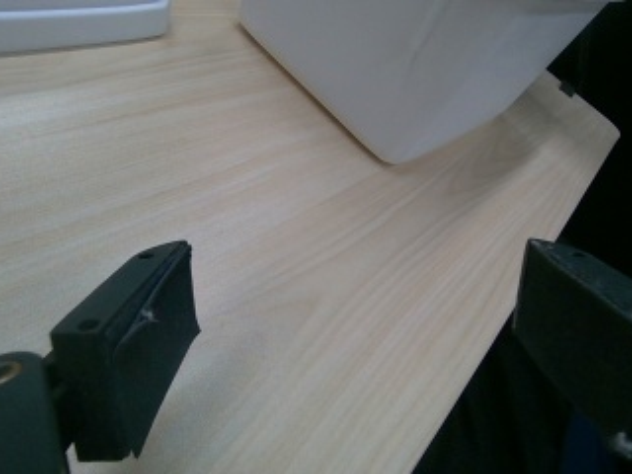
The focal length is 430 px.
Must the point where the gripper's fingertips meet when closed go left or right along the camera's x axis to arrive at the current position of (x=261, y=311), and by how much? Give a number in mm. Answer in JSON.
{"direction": "left", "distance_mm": 33}

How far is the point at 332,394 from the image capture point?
0.176 meters

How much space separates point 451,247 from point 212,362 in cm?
15.8

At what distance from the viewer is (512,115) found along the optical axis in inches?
16.99

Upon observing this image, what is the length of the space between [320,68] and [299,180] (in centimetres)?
8.5

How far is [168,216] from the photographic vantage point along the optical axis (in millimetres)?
195

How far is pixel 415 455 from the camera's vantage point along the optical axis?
0.566 feet

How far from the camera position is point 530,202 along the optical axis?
0.330 meters

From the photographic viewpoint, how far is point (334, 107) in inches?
11.14

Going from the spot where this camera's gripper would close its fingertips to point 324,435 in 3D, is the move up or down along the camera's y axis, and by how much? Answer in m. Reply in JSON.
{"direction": "down", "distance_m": 0.069}

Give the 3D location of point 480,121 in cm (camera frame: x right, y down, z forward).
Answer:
(13.5, -9.5, 35.1)

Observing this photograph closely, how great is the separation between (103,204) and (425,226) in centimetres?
17.5

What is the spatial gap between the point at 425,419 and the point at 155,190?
0.521 feet

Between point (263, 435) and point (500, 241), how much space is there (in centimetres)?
20.0

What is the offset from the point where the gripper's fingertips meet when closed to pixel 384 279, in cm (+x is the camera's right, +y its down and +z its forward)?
(2.6, 1.4, 10.9)

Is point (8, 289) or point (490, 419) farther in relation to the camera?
point (490, 419)

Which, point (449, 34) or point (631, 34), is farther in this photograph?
point (631, 34)

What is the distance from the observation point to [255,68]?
11.53 inches

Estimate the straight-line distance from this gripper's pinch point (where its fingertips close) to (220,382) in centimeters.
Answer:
8.0

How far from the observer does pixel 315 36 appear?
0.269m

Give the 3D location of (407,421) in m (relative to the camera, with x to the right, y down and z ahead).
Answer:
(0.038, 0.077, 0.179)

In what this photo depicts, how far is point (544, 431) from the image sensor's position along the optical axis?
277 millimetres

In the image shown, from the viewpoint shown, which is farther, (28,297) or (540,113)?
(540,113)

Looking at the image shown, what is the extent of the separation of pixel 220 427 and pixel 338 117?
20.4cm

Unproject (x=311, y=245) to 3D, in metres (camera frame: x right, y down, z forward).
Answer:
(-0.003, 0.004, 0.219)

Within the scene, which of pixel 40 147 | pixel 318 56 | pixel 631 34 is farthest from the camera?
pixel 631 34

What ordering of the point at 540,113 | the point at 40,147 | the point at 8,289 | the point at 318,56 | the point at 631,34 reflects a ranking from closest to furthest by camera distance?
the point at 8,289 < the point at 40,147 < the point at 318,56 < the point at 540,113 < the point at 631,34
